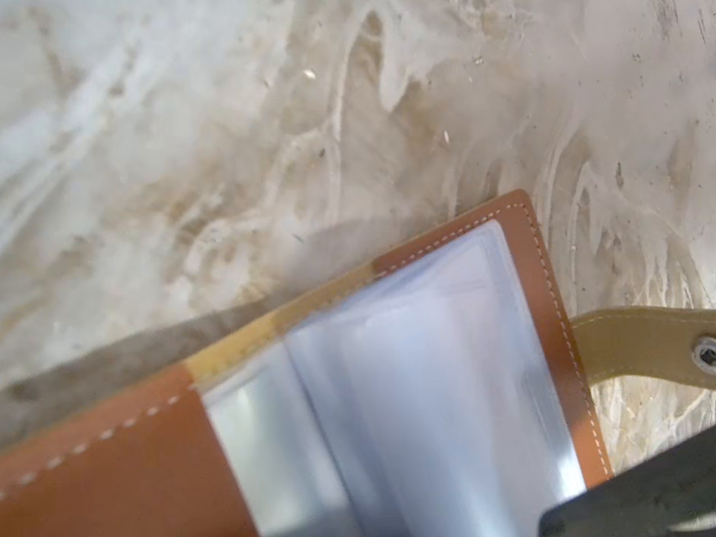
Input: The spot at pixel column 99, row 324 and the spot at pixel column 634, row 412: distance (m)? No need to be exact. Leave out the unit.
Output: 0.17
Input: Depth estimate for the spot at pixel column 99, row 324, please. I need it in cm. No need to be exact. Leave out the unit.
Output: 8
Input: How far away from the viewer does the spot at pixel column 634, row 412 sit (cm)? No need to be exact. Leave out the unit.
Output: 17
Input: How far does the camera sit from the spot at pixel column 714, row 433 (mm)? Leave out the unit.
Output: 72
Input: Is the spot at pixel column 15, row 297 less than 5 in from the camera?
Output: yes
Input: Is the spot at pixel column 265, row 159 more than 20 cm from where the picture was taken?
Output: no
